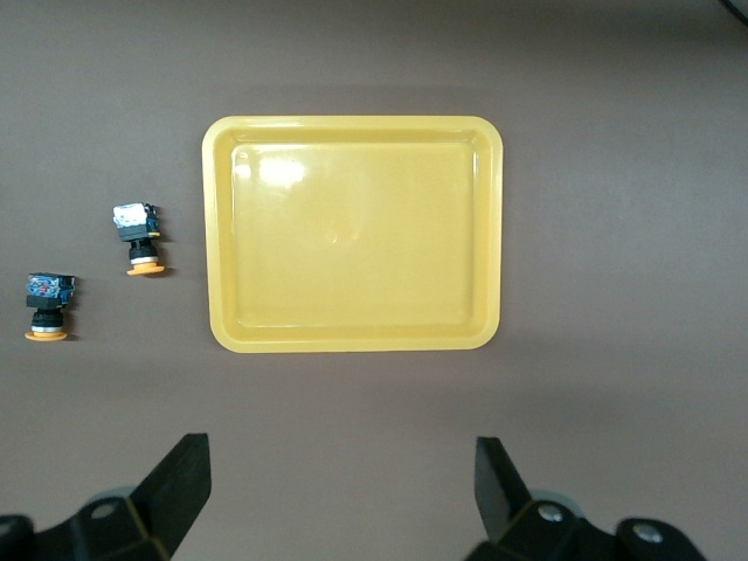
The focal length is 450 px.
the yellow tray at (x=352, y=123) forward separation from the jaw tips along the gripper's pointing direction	36.1cm
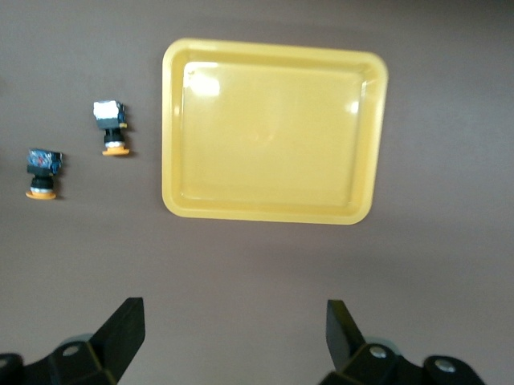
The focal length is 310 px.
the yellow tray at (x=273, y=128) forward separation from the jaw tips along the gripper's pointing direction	35.0cm
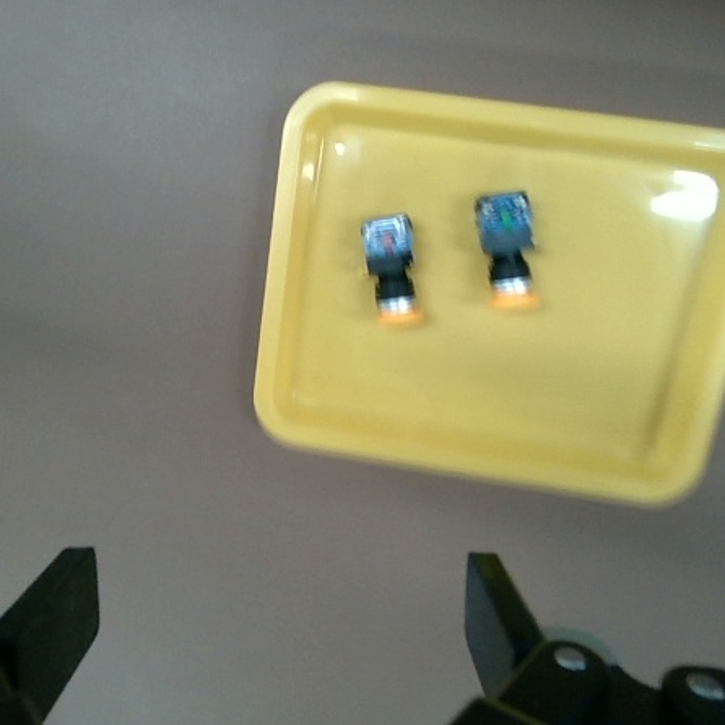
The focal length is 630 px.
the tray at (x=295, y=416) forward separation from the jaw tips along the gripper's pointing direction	32.5cm
